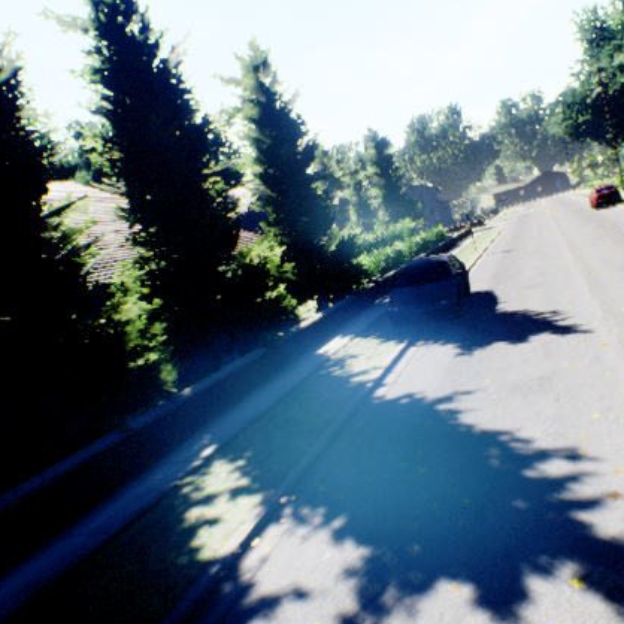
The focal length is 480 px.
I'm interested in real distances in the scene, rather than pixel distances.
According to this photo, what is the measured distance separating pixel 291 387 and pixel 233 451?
289cm

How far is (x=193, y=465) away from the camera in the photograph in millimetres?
8092

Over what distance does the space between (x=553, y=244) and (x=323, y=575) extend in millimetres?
21797

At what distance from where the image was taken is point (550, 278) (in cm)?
1424

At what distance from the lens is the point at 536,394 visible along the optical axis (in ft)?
21.7

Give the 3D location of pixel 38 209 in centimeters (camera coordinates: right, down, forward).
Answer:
(-490, -190, 936)

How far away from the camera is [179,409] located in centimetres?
972

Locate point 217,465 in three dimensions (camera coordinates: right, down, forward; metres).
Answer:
(-1.39, 2.32, 7.74)

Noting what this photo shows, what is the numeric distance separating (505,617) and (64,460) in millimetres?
6672

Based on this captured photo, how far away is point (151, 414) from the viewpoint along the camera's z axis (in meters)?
9.20

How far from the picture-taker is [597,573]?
3.41 m

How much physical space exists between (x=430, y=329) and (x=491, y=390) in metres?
5.36

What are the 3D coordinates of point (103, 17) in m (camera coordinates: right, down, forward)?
(-5.03, -7.27, 12.13)

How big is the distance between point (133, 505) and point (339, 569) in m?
3.89

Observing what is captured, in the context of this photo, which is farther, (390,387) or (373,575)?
(390,387)

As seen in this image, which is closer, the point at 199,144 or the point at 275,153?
the point at 199,144

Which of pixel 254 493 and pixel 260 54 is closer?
pixel 254 493

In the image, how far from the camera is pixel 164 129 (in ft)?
38.8

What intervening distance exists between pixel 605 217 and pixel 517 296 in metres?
19.4

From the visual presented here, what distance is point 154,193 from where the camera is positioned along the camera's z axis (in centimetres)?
1246

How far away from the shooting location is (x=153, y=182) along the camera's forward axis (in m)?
12.2

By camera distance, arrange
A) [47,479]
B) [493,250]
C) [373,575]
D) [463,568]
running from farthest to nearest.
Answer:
[493,250] > [47,479] > [373,575] > [463,568]

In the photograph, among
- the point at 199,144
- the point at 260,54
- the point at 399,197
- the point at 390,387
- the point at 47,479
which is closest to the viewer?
the point at 47,479
